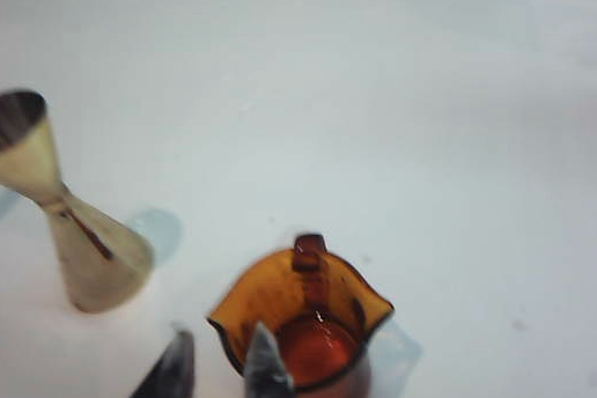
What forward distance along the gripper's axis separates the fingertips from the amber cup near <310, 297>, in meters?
0.103 meters
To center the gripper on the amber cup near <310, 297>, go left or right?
Right
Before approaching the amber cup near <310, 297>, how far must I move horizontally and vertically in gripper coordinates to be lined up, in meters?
Right 0.024 meters and down 0.107 meters
